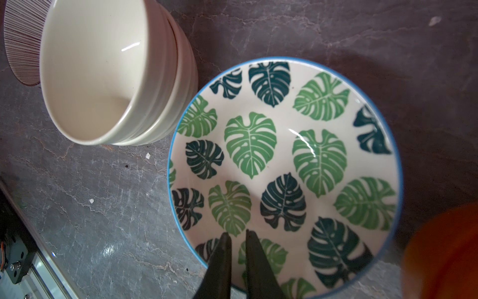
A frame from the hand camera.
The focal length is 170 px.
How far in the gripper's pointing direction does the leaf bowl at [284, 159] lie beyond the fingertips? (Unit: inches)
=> 2.0 inches
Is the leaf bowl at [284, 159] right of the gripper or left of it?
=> Right
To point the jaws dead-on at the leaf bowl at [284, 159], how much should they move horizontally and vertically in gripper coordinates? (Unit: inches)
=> Right by 1.5 inches and up by 0.8 inches
